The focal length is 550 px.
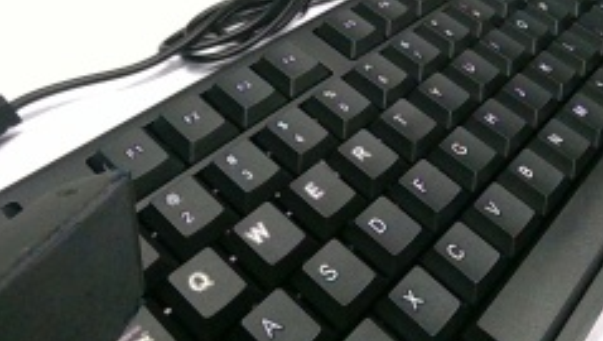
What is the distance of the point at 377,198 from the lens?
0.15 m

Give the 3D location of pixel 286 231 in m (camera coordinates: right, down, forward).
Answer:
(-0.003, 0.015, 0.139)

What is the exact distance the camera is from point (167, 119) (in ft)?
0.51

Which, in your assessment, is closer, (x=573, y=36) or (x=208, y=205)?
(x=208, y=205)

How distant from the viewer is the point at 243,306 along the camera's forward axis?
0.13 meters

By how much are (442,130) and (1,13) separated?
0.17m

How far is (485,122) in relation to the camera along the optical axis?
0.549ft

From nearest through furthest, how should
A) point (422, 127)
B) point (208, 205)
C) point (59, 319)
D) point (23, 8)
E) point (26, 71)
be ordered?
point (59, 319) → point (208, 205) → point (422, 127) → point (26, 71) → point (23, 8)

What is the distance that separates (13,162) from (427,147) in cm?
12.3

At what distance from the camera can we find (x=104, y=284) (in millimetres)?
83

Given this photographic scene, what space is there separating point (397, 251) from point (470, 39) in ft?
0.32

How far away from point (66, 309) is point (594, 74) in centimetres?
18.5

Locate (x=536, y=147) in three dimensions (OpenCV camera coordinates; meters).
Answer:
(0.074, -0.007, 0.166)

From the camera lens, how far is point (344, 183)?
5.85 inches

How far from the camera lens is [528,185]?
0.15 meters

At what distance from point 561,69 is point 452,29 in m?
0.04

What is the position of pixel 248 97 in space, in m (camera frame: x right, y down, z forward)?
(-0.015, -0.022, 0.163)

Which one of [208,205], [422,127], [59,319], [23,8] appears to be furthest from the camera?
[23,8]

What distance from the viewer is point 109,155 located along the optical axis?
14.8 centimetres

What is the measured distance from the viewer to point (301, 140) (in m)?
0.16

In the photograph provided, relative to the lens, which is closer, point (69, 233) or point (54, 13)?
point (69, 233)

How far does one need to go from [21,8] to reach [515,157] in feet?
0.61

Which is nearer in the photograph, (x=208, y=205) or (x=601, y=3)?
(x=208, y=205)
